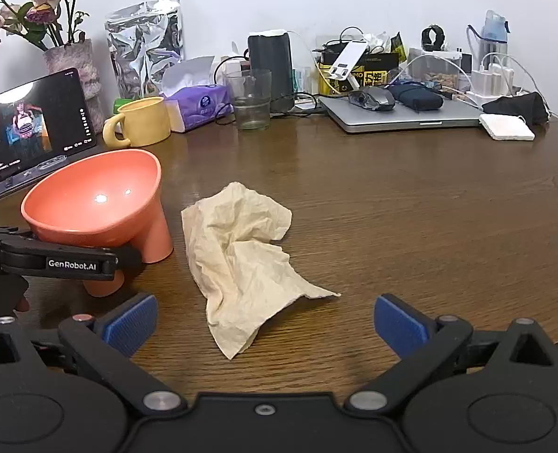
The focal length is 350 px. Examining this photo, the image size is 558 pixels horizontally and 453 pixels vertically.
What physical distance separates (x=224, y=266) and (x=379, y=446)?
0.717 feet

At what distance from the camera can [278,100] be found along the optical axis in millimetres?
639

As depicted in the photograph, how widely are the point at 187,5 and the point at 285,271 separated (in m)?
0.736

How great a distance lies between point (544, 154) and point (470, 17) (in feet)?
1.716

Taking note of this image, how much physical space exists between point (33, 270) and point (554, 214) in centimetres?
49.2

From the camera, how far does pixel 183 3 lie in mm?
681

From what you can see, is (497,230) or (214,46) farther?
(214,46)

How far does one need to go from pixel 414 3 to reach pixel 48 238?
90.9 centimetres

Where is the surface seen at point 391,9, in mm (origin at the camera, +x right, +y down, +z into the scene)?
(286, -535, 714)

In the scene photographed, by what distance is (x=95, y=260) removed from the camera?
0.682 feet

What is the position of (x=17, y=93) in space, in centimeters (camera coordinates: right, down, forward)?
(-53.2, -27.0, 52.8)

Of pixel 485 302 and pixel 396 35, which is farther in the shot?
pixel 396 35

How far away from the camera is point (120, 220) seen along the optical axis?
0.808ft

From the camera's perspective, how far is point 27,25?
51.0cm

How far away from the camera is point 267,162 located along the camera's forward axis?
0.474 m

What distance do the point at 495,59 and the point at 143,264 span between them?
97.3 centimetres

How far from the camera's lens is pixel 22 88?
533 millimetres

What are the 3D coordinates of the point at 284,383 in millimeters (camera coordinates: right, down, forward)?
(4, 94, 195)

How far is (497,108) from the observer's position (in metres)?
0.572

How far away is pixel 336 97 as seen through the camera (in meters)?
0.672

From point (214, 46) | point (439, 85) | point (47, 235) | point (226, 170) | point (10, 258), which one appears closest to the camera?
point (10, 258)

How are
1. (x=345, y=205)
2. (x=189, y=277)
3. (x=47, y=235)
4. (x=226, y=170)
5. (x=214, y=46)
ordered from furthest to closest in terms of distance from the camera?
1. (x=214, y=46)
2. (x=226, y=170)
3. (x=345, y=205)
4. (x=189, y=277)
5. (x=47, y=235)

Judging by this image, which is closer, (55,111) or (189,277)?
(189,277)
